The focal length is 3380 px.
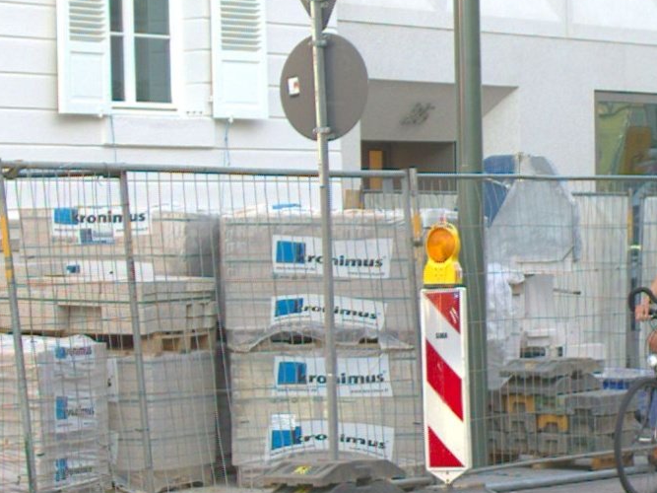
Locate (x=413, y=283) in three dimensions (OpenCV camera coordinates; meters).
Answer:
(0.54, 0.23, 21.37)

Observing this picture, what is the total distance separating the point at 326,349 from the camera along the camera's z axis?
2134 cm

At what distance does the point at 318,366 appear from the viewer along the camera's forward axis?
2132 centimetres

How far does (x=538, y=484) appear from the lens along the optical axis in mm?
21161

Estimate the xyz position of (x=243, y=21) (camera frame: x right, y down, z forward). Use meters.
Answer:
(-0.72, -1.92, 28.98)

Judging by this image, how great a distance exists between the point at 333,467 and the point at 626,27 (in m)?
18.1

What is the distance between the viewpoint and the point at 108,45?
27188 millimetres

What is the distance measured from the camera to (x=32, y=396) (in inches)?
778

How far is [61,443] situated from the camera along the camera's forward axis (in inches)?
679

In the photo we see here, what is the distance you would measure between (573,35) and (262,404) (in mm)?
14023

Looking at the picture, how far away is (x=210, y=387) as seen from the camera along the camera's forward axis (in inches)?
831

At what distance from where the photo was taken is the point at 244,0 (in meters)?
29.0

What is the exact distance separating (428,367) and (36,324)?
8.17 feet

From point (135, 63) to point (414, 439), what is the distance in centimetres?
711

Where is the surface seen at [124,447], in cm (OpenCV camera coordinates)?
(-124, 120, 2044)

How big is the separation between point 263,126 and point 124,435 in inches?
356

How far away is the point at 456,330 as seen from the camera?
62.7ft
